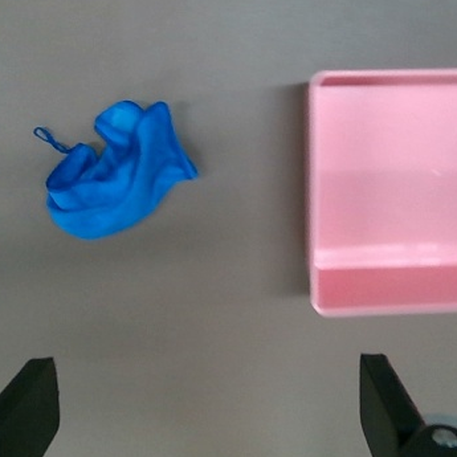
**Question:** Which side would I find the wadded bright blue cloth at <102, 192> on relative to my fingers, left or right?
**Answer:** left

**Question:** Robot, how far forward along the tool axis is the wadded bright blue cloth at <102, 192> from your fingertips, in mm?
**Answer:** 409

